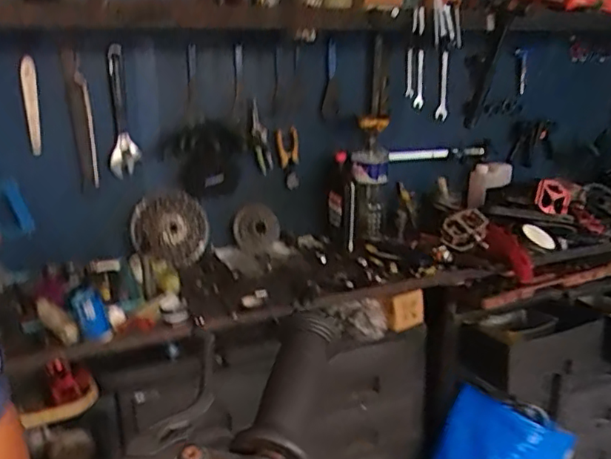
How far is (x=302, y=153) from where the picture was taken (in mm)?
1612

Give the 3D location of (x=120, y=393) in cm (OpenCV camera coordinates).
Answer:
(-37.2, 32.9, 117.1)

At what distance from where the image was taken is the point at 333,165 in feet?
5.297

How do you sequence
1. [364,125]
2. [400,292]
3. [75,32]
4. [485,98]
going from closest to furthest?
[75,32] → [400,292] → [364,125] → [485,98]

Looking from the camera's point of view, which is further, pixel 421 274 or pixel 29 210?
pixel 421 274

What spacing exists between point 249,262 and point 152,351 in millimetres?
372

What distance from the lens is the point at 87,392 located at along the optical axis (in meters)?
1.127

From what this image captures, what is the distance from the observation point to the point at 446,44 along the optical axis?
1.493 meters

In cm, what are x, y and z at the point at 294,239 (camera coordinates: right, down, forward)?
(-3.1, 2.9, 162.9)

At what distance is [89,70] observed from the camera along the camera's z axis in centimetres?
129.0

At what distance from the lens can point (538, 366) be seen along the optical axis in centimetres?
150.5

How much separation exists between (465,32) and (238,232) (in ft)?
2.492

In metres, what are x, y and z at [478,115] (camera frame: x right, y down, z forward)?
(0.519, -0.342, 1.776)

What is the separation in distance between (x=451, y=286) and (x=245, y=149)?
610mm

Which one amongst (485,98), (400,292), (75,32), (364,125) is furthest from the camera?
(485,98)

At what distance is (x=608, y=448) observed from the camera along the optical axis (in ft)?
6.253

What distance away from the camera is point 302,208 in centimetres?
164.6

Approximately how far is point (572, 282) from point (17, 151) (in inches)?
58.40

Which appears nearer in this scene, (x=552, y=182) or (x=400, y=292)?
(x=400, y=292)

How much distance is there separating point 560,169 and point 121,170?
60.76 inches

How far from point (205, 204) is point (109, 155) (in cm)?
28.3

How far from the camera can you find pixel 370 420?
1.479m

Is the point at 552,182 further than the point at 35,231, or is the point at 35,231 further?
the point at 552,182
